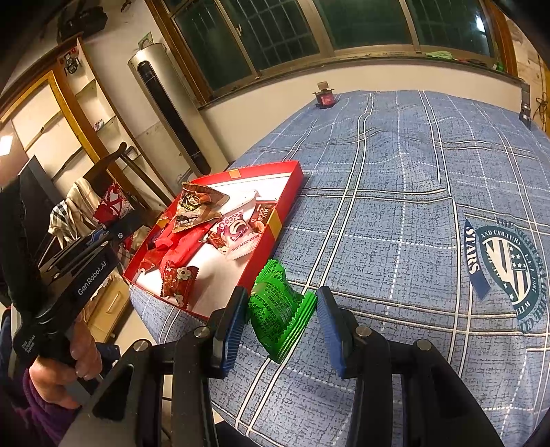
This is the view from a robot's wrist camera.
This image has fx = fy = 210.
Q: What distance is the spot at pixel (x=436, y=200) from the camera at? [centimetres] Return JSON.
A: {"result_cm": 21.0}
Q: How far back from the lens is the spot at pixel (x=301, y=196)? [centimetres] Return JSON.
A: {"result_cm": 31.7}
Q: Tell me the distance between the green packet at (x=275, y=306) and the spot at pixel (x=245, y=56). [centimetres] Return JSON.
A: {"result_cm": 190.7}
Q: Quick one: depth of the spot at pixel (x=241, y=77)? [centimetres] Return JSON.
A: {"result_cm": 146.4}
